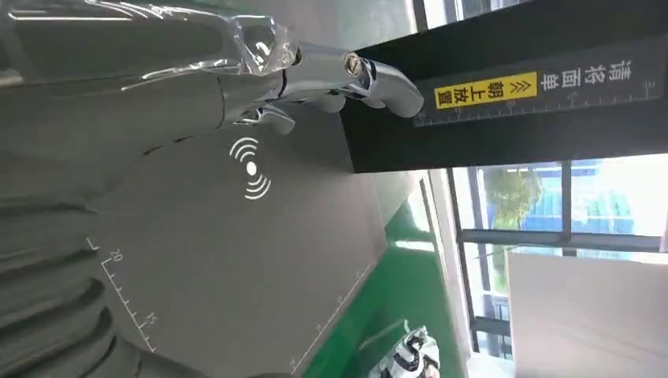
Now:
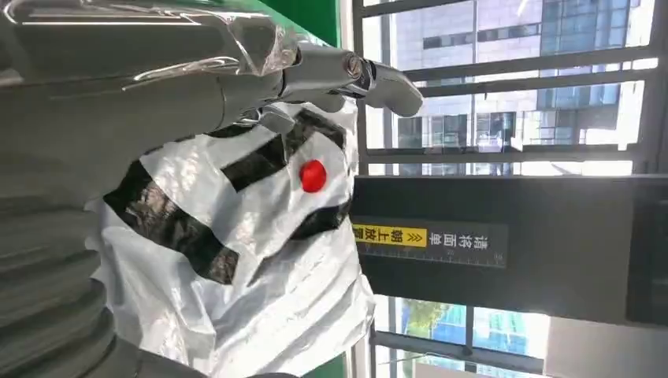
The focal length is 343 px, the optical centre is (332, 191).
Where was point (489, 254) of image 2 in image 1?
[634, 84]
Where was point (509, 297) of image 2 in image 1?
[664, 136]
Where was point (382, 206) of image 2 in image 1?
[473, 56]
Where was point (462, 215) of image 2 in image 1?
[590, 38]
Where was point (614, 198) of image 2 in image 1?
out of view
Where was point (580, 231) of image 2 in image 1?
out of view
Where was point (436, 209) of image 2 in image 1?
[549, 40]
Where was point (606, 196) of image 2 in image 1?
out of view
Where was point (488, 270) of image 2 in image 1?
[631, 106]
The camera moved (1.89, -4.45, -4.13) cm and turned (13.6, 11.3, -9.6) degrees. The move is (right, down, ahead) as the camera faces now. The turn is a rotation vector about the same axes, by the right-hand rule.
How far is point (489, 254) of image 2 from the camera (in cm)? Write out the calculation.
Match in image 1: (634, 84)
Lens distortion: small
Without the rotation = (634, 84) rotated by (-13.6, -11.3, 9.6) degrees = (530, 215)
Shift in x = 530 - 489 = 41 px
Pixels from centre = 530 - 332 = 198 px
Depth = (focal length * move right - pixels from centre * move ahead) / shift = (343 * 1.89 - 198 * (-4.13)) / 41 = (648.27 - (-817.74)) / 41 = 1466.01 / 41 = 35.8 cm
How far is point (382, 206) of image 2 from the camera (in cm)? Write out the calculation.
Match in image 1: (473, 56)
Lens distortion: small
Without the rotation = (473, 56) rotated by (-13.6, -11.3, 9.6) degrees = (405, 165)
Shift in y = 165 - 206 = -41 px
Pixels from centre = 165 - 191 = -26 px
Depth = (focal length * move down - pixels from centre * move ahead) / shift = (343 * (-4.45) - (-26) * (-4.13)) / (-41) = (-1526.35 - 107.38) / (-41) = -1633.73 / (-41) = 39.8 cm
